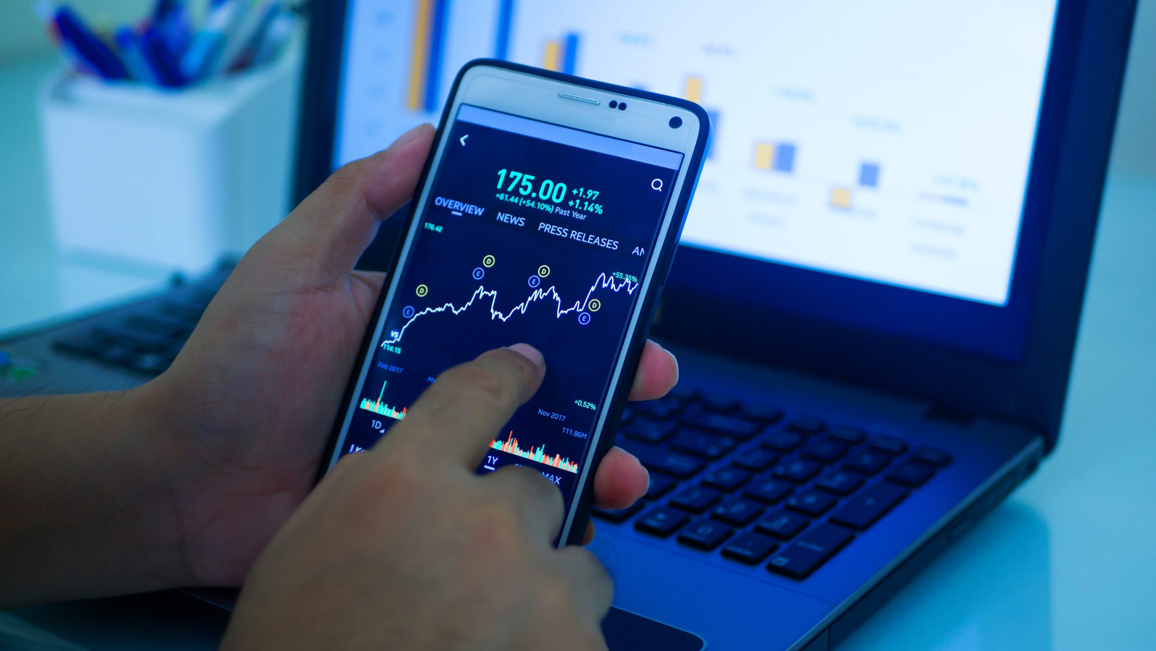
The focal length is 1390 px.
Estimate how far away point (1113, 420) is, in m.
0.573
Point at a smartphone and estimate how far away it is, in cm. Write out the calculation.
Pixel: (533, 260)
Edge pixels: (481, 468), (603, 83)
Size in the image = √((603 − 481)² + (468 − 83)²) = 404 px
Real size ≈ 12.8 cm
Depth = focal length × real size / size in the image = 1390 × 12.8 / 404 = 44.0 cm
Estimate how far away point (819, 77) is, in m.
0.531
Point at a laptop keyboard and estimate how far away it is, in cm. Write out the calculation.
Pixel: (678, 442)
Edge pixels: (60, 338), (892, 504)
Size in the image = √((892 − 60)² + (504 − 338)²) = 848 px
Real size ≈ 28.7 cm
Depth = focal length × real size / size in the image = 1390 × 28.7 / 848 = 47.0 cm
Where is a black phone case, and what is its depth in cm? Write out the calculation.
Pixel: (643, 305)
Edge pixels: (320, 479), (639, 90)
Size in the image = √((639 − 320)² + (479 − 90)²) = 503 px
Real size ≈ 15.6 cm
Depth = focal length × real size / size in the image = 1390 × 15.6 / 503 = 43.1 cm
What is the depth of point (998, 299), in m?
0.508
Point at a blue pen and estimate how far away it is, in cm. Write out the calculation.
Pixel: (89, 46)
Edge pixels: (57, 11), (120, 77)
Size in the image = √((120 − 57)² + (77 − 11)²) = 91 px
Real size ≈ 4.8 cm
Depth = focal length × real size / size in the image = 1390 × 4.8 / 91 = 73.3 cm
